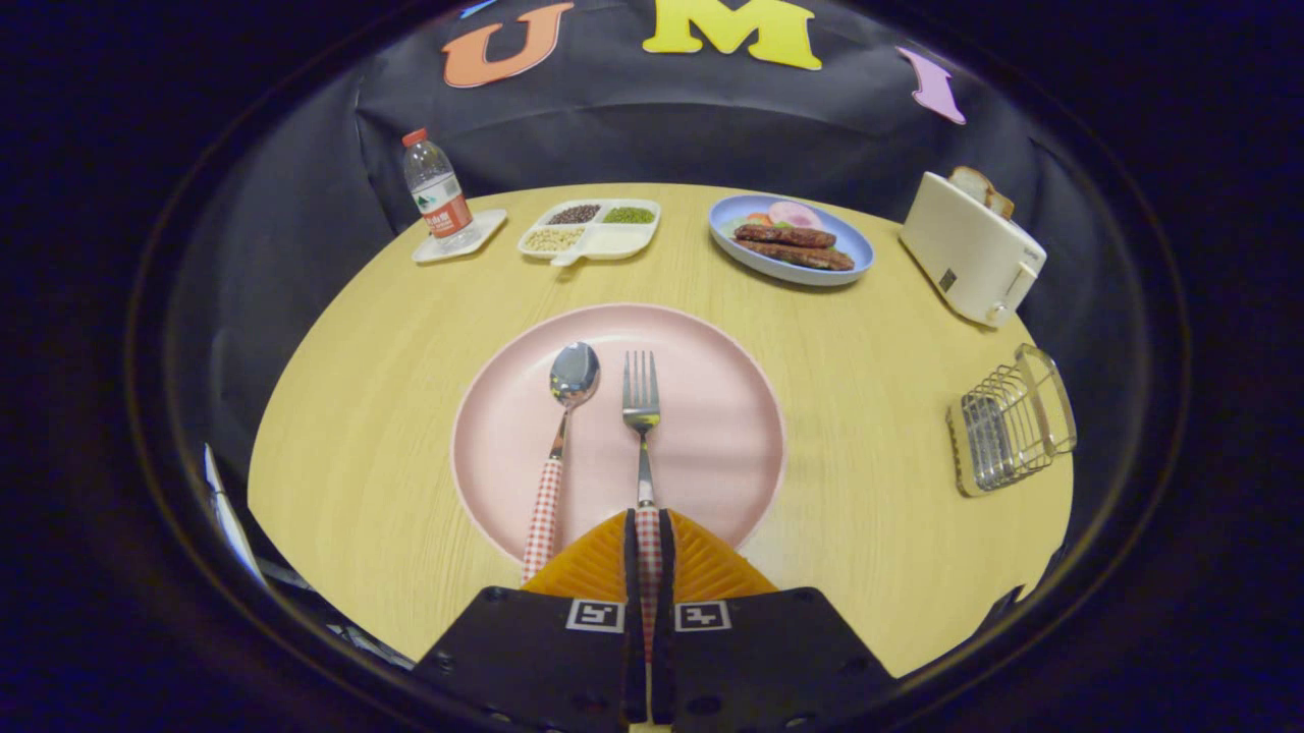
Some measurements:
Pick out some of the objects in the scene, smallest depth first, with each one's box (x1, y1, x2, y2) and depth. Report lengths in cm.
1. pink plate: [451, 304, 786, 560]; 19.0 cm
2. spoon with checkered handle: [522, 342, 600, 584]; 21.0 cm
3. plastic water bottle: [402, 128, 478, 251]; 25.3 cm
4. grilled sausage: [735, 239, 855, 271]; 27.7 cm
5. grilled sausage: [735, 224, 836, 248]; 29.5 cm
6. white divided plate: [518, 199, 661, 267]; 32.8 cm
7. blue plate: [709, 194, 874, 286]; 34.2 cm
8. white divided plate: [412, 209, 507, 263]; 38.2 cm

